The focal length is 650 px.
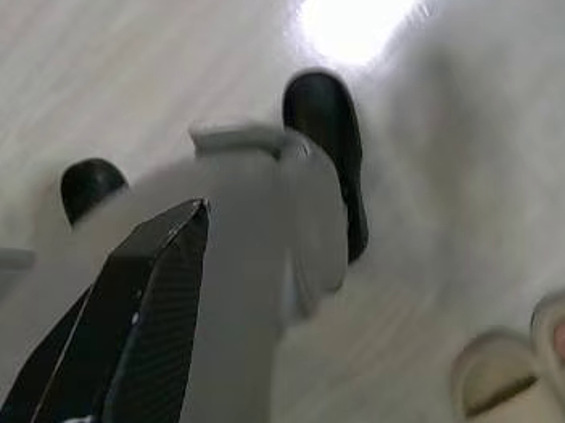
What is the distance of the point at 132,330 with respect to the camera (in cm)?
8.3

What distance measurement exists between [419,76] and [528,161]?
0.138 meters

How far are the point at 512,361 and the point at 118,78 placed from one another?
48.9 cm

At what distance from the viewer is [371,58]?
625 mm

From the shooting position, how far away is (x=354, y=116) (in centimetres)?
63.3

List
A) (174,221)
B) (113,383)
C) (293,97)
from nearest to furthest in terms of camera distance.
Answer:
(113,383) → (174,221) → (293,97)

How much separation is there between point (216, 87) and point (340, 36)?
135 mm

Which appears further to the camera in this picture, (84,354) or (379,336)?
(379,336)

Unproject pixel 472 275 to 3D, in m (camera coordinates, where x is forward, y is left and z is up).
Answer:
(0.655, -0.193, -0.065)

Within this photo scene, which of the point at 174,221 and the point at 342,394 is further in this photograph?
the point at 342,394

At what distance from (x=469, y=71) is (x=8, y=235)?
0.503 meters

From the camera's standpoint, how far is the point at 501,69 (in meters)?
0.607

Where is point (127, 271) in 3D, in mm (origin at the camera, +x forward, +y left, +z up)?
(92, 21, -8)

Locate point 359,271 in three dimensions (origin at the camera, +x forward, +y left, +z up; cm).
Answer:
(66.9, -8.0, -5.9)

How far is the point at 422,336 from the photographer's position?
0.672 metres

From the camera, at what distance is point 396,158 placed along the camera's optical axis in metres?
0.642

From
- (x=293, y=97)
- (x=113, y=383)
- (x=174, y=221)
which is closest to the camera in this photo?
(x=113, y=383)

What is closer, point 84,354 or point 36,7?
point 84,354

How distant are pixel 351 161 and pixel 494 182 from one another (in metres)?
0.147

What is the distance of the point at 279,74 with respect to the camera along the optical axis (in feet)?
2.109

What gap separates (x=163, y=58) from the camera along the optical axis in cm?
65.4

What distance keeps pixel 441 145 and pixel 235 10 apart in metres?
0.245

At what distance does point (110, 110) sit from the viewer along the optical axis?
2.201ft
